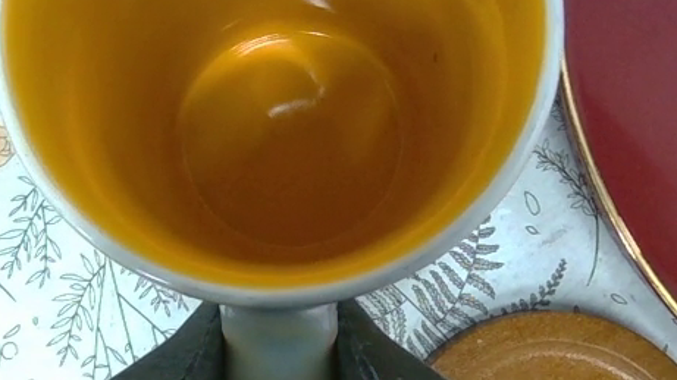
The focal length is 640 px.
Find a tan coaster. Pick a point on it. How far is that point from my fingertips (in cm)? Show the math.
Where the fingertips would meet: pixel (280, 298), depth ~ 14.9 cm
Tan coaster: pixel (548, 352), depth ~ 20.5 cm
Forward = object depth - fingertip depth = 20.5 - 14.9 = 5.6 cm
Right of the fingertips ~ 8.6 cm
Down from the fingertips ~ 2.5 cm
Total distance = sqrt(forward**2 + right**2 + down**2) = sqrt(5.6**2 + 8.6**2 + 2.5**2) = 10.6 cm
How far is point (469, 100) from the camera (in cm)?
11.8
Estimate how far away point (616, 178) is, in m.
0.213
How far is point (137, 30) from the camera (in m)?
0.128
